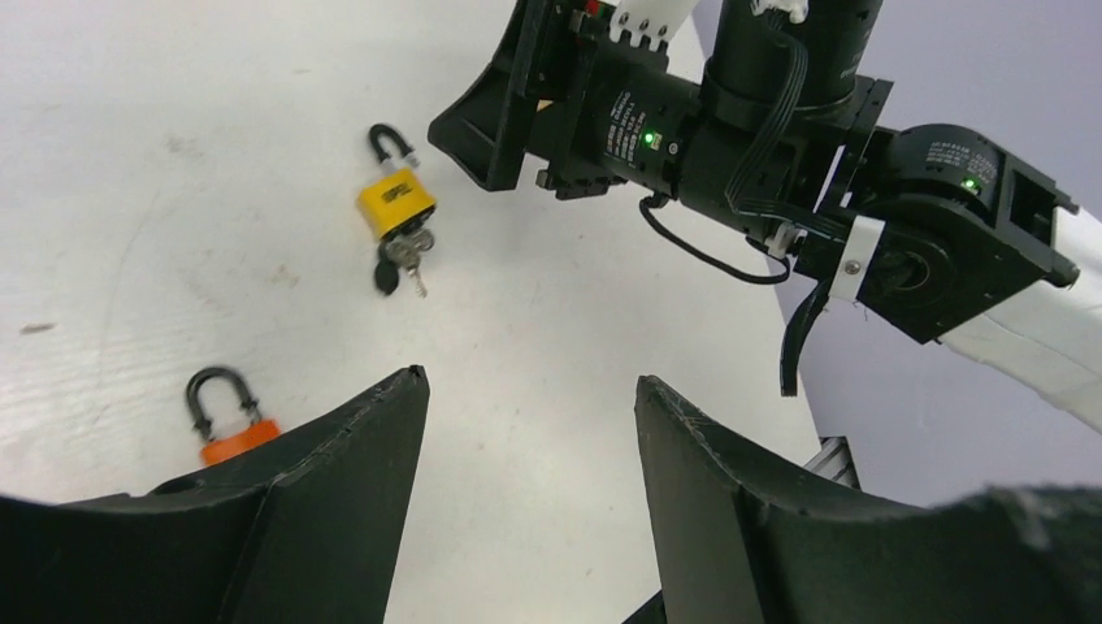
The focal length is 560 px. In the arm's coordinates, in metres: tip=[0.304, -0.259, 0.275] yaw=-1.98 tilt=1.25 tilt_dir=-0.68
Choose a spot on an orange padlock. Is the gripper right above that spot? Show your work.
Orange padlock: at (220, 445)
Spot straight below the gripper: (279, 432)
Offset right in the picture ≈ -0.034 m
Offset up in the picture ≈ -0.009 m
Picture right, in the arm's axes = (cos(yaw), sin(yaw)) = (cos(-1.98), sin(-1.98)) = (-0.398, -0.917)
Picture up, in the arm's axes = (-sin(yaw), cos(yaw)) = (0.917, -0.398)
Move = offset right × picture right + offset up × picture up = -0.034 × (-0.398, -0.917) + (-0.009) × (0.917, -0.398) = (0.005, 0.035) m
New position = tip + move = (0.304, -0.259) + (0.005, 0.035) = (0.309, -0.224) m
Distance to move = √(0.005² + 0.035²) = 0.035 m
Lined up (within 0.02 m)? 0.035 ≥ 0.02, so no
